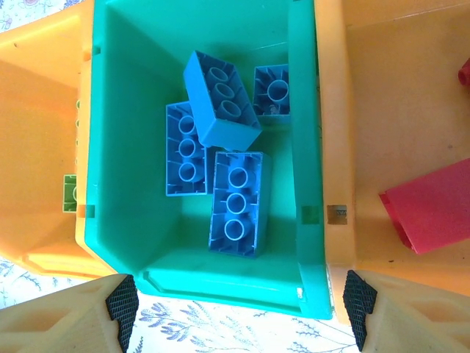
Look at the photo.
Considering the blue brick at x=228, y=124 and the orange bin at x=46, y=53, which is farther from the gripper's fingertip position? The orange bin.
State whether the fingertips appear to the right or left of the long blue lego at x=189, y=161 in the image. Right.
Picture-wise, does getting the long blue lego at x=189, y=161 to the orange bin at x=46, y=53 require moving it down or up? Up.
